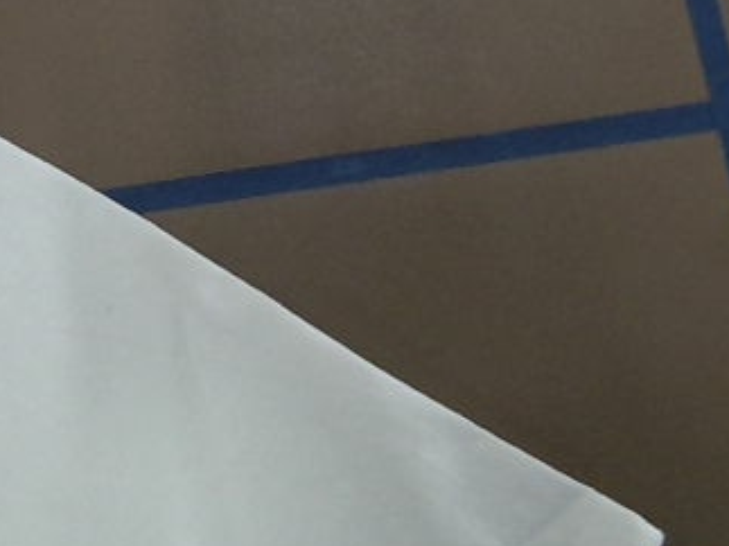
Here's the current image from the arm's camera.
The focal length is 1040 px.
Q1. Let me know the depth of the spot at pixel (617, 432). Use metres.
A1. It's about 0.31 m away.

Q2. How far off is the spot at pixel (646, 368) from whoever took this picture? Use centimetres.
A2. Roughly 31 cm.

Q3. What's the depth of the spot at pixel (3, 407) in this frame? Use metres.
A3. That's 0.32 m.

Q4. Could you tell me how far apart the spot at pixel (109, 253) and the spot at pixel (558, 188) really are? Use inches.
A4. That's roughly 6 in.

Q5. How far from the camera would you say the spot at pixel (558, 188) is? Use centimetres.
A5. The depth is 33 cm.

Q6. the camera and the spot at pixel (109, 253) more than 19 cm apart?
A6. yes

